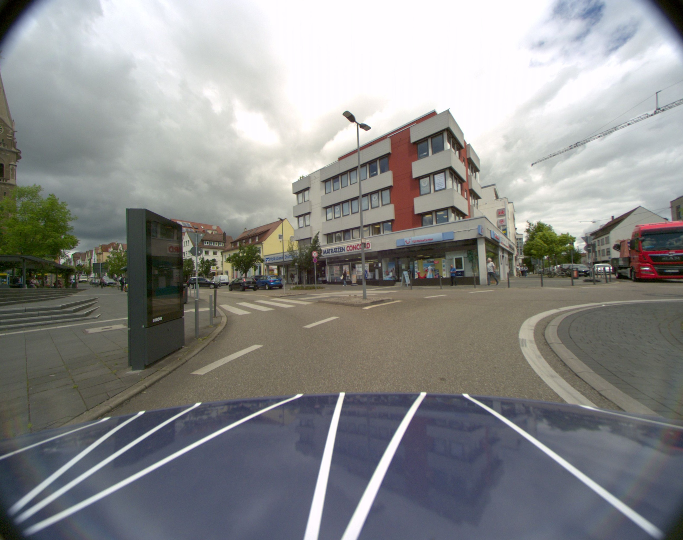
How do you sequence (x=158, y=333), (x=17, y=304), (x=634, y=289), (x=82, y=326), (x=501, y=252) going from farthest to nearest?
(x=501, y=252), (x=634, y=289), (x=17, y=304), (x=82, y=326), (x=158, y=333)

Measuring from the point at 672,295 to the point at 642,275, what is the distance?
769cm

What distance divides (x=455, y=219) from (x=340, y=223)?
1320 cm

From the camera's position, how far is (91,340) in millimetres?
6483

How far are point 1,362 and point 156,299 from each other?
13518 millimetres

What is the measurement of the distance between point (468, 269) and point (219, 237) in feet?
209

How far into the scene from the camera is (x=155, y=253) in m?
74.4

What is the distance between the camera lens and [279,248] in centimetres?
4760

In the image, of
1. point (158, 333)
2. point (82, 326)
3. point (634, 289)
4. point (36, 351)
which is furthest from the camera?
point (634, 289)

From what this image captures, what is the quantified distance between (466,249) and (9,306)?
24.7 metres

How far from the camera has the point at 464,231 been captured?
18172mm

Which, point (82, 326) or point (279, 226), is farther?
point (279, 226)

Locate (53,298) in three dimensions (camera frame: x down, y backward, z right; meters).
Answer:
(1.66, -15.67, -18.93)

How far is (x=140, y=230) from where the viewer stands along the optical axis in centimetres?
388

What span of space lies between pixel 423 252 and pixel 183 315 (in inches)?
689

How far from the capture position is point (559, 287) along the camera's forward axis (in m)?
14.0

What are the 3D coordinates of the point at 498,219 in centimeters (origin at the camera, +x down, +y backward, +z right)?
(-807, -3653, 2364)

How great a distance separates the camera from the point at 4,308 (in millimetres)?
9341

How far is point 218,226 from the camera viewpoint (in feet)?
249

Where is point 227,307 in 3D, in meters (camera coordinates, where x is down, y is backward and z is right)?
(1.84, -12.66, -6.09)

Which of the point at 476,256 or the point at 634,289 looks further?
the point at 476,256

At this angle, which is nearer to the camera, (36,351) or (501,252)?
(36,351)

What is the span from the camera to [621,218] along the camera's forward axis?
57.8 meters
